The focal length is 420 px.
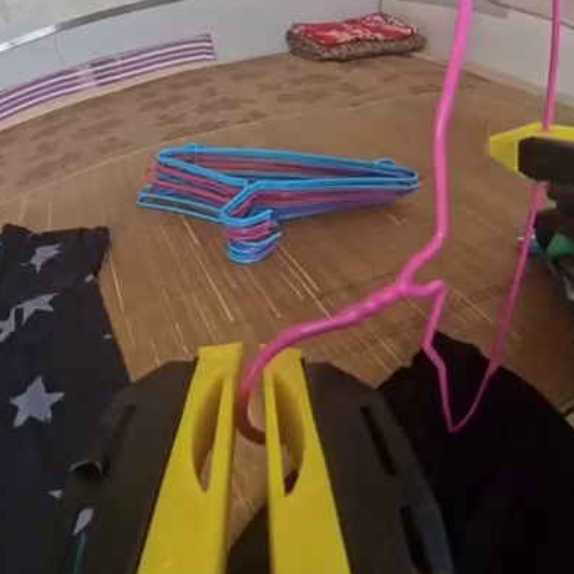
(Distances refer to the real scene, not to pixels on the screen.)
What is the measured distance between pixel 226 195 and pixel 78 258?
242 millimetres

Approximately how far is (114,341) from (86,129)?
1046mm

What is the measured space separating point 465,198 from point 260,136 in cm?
50.2

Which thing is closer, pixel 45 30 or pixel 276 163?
pixel 276 163

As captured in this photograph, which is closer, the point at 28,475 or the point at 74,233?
the point at 28,475

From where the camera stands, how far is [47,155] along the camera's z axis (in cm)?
107.6

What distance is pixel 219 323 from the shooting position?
1.560 feet

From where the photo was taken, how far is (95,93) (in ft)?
5.136

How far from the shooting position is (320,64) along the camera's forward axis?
62.10 inches

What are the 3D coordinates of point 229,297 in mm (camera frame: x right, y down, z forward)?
(-71, 12, 512)

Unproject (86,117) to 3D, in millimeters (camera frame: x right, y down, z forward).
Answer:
(-701, -624, 1332)

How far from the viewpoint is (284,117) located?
42.11 inches

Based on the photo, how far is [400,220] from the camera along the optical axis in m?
0.633

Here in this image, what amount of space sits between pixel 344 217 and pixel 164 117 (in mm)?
806

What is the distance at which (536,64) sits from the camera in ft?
4.256

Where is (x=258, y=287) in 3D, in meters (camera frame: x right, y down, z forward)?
(-0.035, -0.001, 0.525)

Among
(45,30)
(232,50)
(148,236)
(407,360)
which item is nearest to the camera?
(407,360)

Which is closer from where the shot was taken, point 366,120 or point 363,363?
point 363,363

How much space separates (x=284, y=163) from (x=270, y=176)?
3.5 centimetres

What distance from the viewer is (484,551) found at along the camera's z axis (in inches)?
9.26

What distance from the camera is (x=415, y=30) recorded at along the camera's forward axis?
5.493 feet

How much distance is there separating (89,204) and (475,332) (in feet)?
2.366

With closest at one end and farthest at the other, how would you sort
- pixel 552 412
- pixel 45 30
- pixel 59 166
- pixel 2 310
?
1. pixel 552 412
2. pixel 2 310
3. pixel 59 166
4. pixel 45 30
